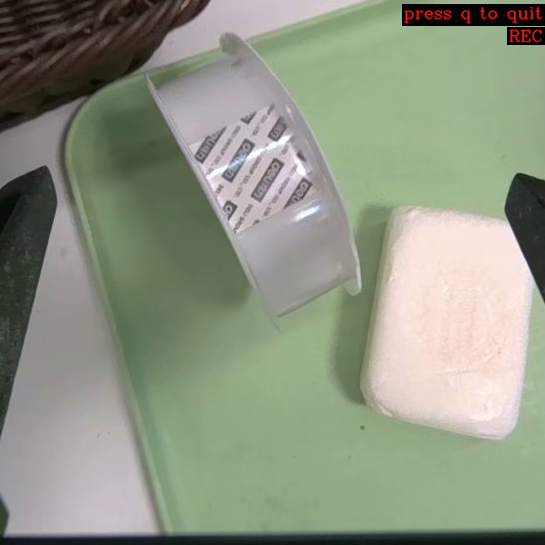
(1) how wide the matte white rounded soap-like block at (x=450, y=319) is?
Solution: 6.0 cm.
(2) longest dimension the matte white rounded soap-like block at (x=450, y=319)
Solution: 8.5 cm.
